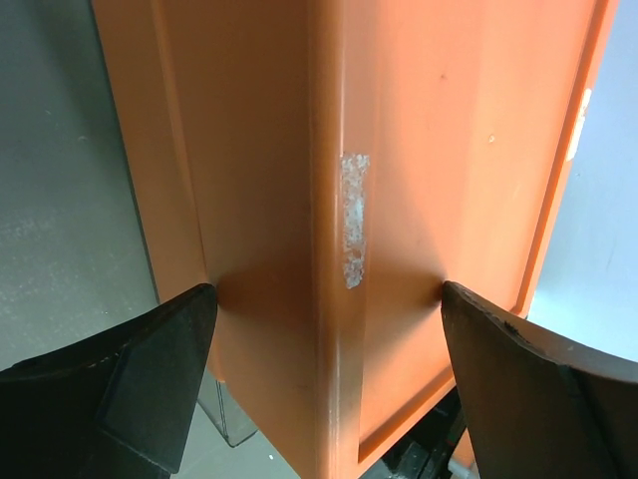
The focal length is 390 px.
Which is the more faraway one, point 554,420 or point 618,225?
point 618,225
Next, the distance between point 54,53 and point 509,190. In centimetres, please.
~19.4 cm
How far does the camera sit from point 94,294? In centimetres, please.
~20.2 cm
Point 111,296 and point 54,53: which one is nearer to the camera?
point 54,53
